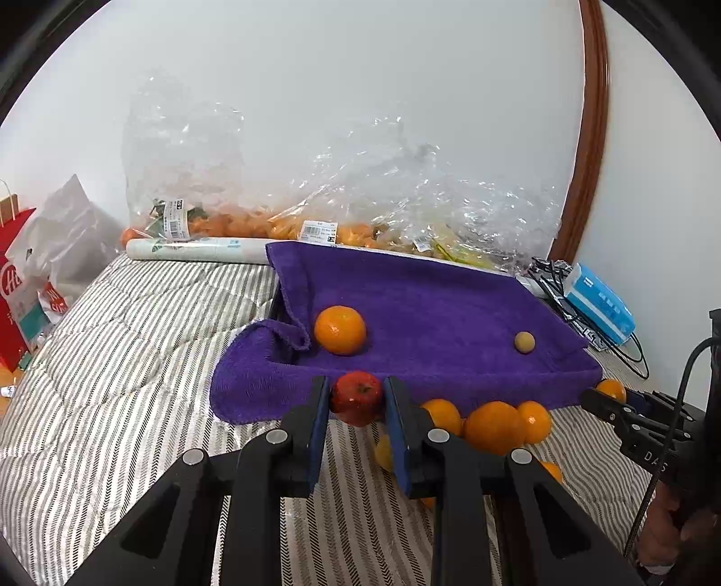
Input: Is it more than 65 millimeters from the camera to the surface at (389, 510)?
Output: Yes.
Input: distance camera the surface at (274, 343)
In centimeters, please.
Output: 17.8
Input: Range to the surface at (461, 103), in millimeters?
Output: 387
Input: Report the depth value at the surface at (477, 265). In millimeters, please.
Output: 393
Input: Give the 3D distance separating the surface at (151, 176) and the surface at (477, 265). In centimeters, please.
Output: 46.6
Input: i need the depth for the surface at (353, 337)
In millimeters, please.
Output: 211
